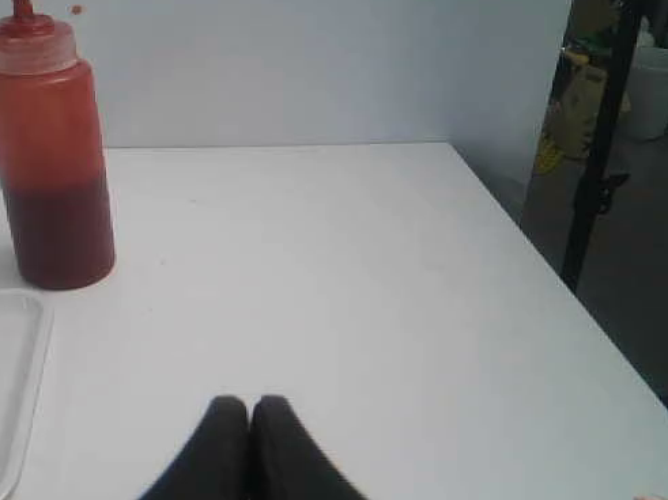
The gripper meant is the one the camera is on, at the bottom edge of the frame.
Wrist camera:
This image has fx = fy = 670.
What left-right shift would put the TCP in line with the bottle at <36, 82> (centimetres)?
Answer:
12.3 cm left.
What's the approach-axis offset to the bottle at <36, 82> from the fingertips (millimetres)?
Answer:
337 mm.
